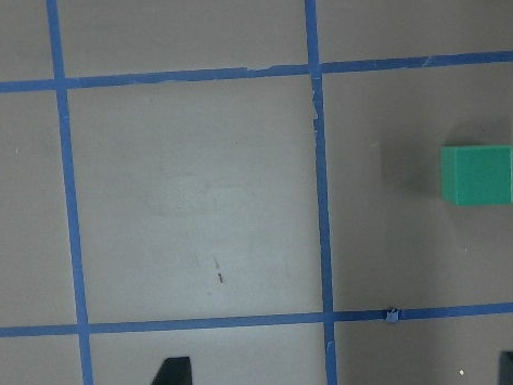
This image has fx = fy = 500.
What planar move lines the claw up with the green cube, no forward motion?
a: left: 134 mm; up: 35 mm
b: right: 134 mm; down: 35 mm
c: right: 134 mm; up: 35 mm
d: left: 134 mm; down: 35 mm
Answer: c: right: 134 mm; up: 35 mm
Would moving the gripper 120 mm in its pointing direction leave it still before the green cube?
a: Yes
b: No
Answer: a: Yes
